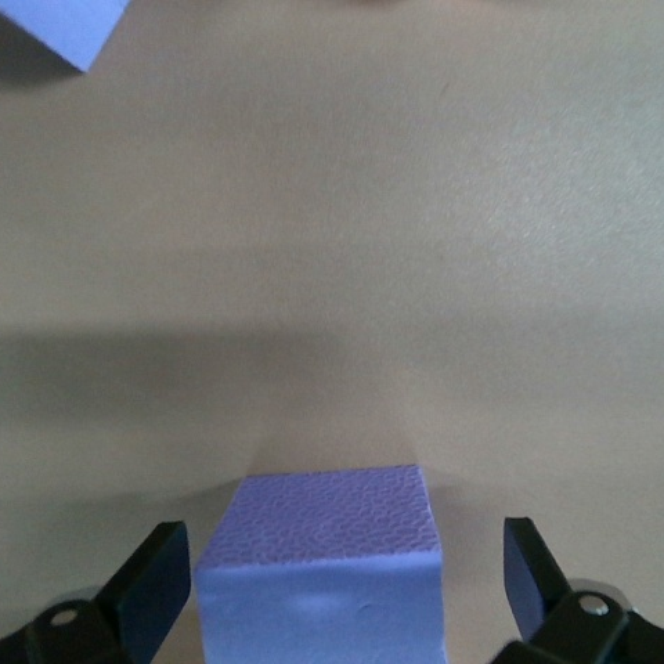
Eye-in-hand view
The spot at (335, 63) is 0.000m above the work surface.
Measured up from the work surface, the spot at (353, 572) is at 0.061m.
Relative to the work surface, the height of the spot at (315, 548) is 0.054m.
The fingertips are 0.021m off the work surface.
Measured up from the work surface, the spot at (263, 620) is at 0.061m.
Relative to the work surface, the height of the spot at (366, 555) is 0.059m.
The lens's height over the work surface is 0.178m.
